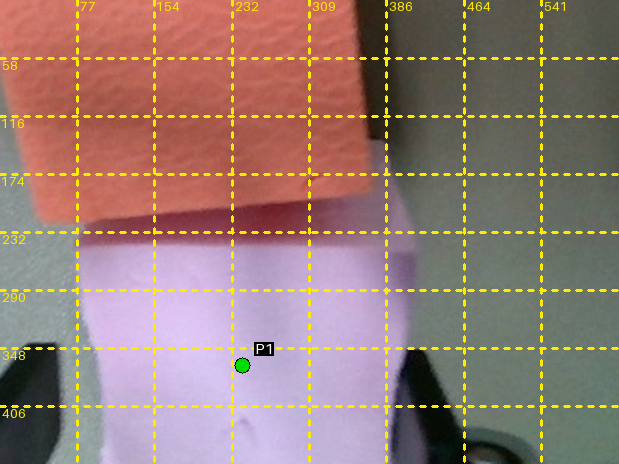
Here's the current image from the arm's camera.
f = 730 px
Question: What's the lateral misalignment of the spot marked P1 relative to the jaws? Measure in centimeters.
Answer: 0.5 cm to the right

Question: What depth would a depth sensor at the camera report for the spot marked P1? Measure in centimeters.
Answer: roughly 13.5 cm

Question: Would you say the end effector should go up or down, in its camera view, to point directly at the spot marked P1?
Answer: up

